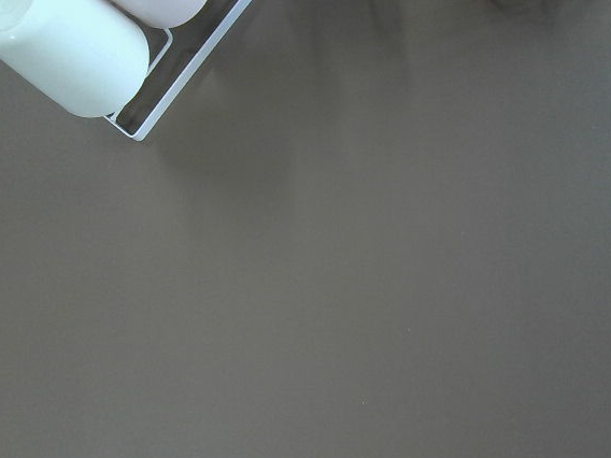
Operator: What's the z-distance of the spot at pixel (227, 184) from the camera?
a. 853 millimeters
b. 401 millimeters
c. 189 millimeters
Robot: b
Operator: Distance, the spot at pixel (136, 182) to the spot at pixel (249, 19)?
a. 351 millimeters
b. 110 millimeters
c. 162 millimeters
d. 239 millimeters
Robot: c
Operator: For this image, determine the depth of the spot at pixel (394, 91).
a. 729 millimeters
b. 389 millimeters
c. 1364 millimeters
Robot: b
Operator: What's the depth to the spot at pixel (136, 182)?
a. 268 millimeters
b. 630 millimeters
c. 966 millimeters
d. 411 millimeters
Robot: d
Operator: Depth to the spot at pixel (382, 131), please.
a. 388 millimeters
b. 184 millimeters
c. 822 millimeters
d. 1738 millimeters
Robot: a
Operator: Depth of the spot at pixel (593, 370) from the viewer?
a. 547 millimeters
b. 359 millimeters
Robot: b
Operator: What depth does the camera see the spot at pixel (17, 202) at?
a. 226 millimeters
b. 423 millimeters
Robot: b
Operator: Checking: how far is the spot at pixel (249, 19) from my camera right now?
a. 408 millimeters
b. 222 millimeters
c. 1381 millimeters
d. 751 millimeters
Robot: a
